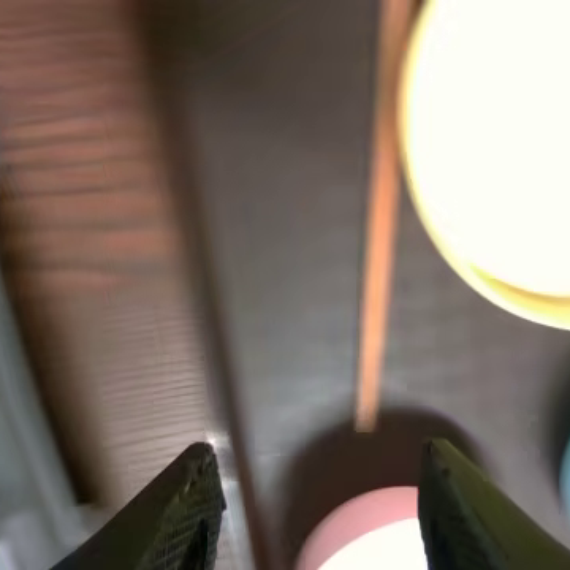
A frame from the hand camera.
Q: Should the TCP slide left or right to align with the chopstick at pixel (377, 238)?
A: Right
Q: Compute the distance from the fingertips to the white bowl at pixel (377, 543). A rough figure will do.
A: 14 centimeters
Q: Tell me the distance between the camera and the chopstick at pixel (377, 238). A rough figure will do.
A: 23 centimeters
